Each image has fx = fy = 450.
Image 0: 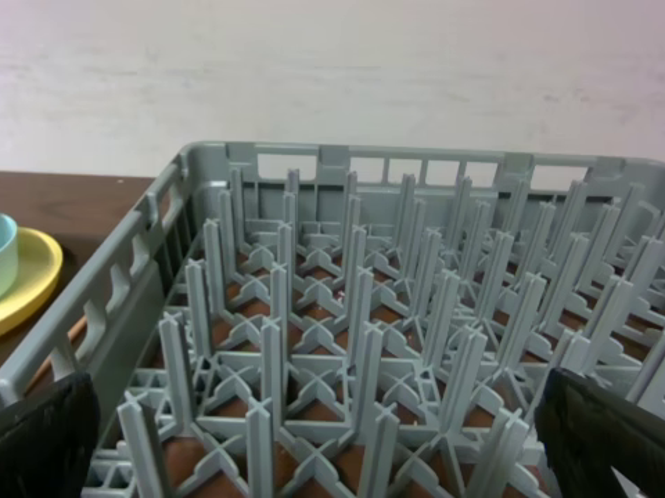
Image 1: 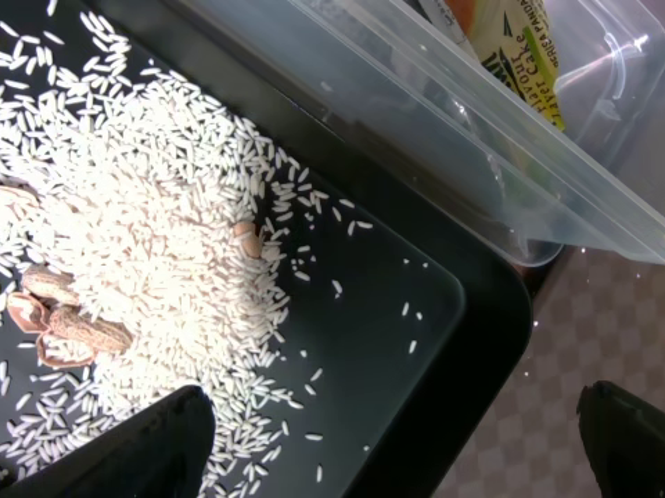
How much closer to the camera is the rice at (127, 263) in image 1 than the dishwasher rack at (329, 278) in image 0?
0.221m
